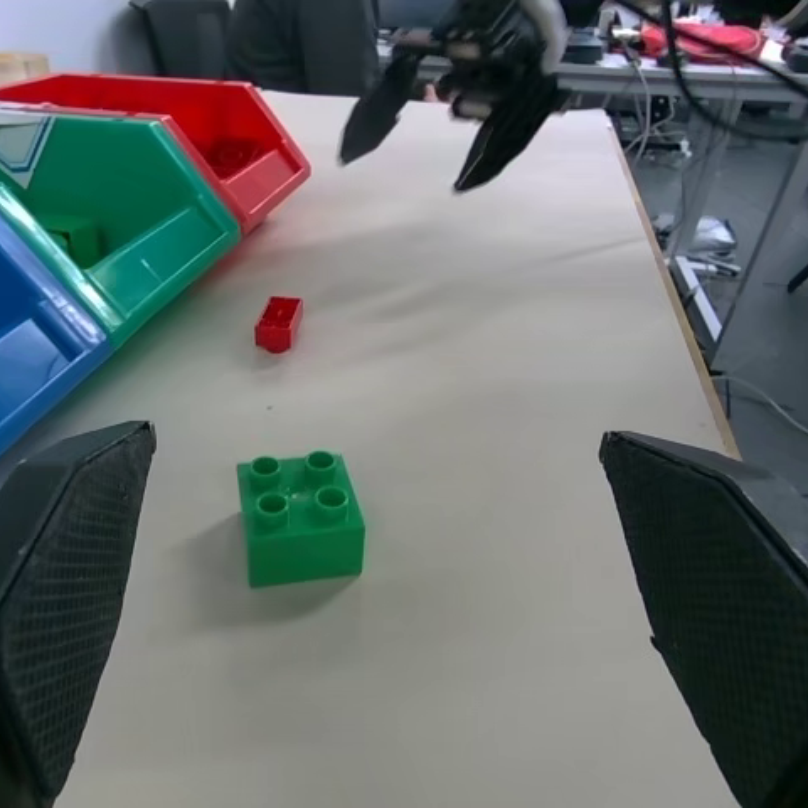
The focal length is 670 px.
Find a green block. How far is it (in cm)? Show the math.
Position in the image: (300, 517)
Edge pixels: (295, 459), (309, 581)
Span in pixels = sqrt((309 - 295)^2 + (581 - 459)^2) = 123 px
True span: about 3.6 cm
Depth = focal length * true span / span in pixels = 670 * 3.6 / 123 = 19.6 cm
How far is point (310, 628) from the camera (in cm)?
17.5
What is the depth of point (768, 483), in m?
0.071
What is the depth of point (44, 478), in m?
0.072
